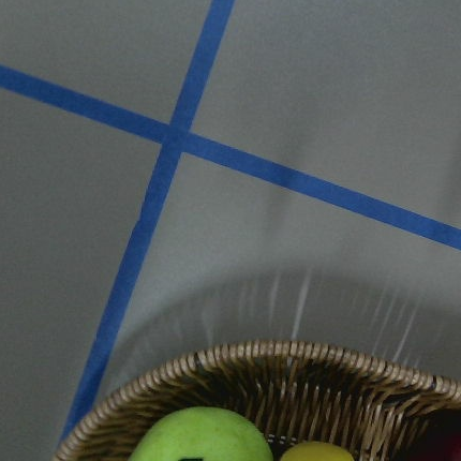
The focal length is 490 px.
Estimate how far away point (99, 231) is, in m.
0.241
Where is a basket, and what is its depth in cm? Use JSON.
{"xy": [361, 402], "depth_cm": 24.8}
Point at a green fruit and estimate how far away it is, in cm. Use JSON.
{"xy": [193, 433], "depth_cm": 21.0}
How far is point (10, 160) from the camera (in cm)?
23.4
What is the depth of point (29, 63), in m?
0.229
